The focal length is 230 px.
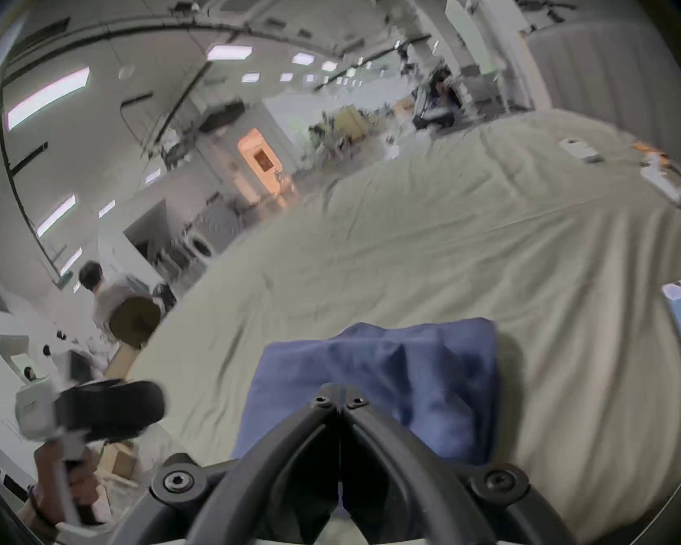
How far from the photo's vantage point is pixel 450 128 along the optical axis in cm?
290.6

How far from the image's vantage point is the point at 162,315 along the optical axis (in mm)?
1412

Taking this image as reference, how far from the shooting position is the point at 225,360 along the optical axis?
38.0cm

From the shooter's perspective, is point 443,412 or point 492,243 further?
point 492,243

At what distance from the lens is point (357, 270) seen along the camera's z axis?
1.253 feet

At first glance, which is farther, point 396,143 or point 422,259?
point 396,143

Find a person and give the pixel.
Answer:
[94,283]

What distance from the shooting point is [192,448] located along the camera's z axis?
0.802 ft

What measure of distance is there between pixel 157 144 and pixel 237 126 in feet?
8.859

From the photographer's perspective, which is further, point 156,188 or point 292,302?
point 156,188

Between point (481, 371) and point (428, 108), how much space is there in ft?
14.007

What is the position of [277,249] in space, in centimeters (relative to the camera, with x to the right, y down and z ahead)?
(-19.4, -7.1, 70.0)

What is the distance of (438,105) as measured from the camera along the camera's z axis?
3.119 meters

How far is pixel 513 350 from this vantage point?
0.527 ft

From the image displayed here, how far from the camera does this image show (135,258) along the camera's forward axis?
15.801 feet

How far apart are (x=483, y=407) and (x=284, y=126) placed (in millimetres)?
8101

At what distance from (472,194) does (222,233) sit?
2905mm

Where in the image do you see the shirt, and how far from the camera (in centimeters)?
[436,377], 14.2 centimeters

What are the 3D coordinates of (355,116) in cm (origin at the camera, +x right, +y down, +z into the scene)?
(46.6, -483.5, 618.7)
